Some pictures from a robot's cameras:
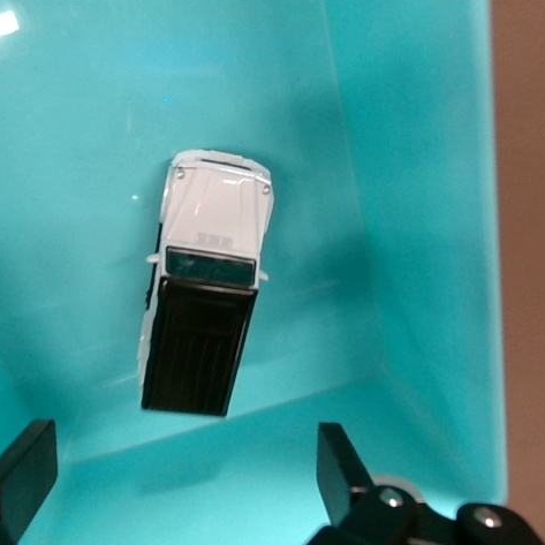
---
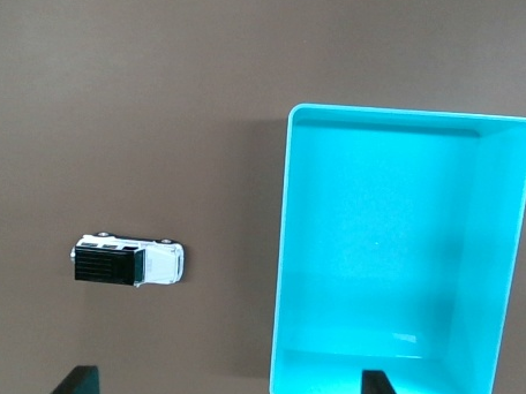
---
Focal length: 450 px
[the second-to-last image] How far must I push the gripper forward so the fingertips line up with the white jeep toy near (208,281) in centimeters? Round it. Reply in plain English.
Along the tool axis, the white jeep toy near (208,281) sits beyond the tool tip by 4 centimeters.
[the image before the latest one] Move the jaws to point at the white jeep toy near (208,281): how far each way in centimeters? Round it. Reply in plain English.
Pointing the fingers straight at the white jeep toy near (208,281) calls for a shift of 1 centimeter to the right and 5 centimeters up.
